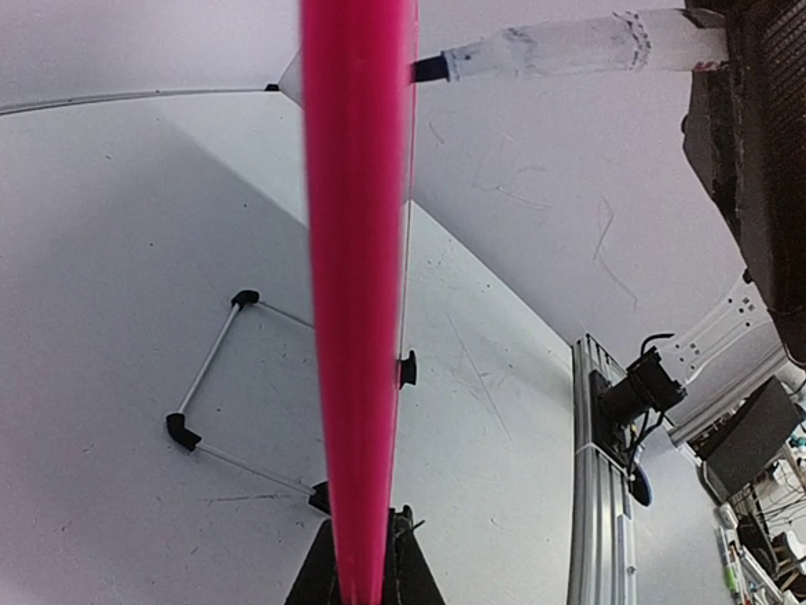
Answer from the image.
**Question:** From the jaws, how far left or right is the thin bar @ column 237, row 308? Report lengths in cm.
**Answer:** Should be 11.0 centimetres left.

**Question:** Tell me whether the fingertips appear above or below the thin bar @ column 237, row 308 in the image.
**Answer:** The fingertips appear below the thin bar @ column 237, row 308 in the image.

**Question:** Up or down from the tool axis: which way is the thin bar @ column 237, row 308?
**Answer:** Move down.

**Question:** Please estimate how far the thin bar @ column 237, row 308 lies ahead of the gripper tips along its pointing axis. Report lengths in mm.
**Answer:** Roughly 277 millimetres.

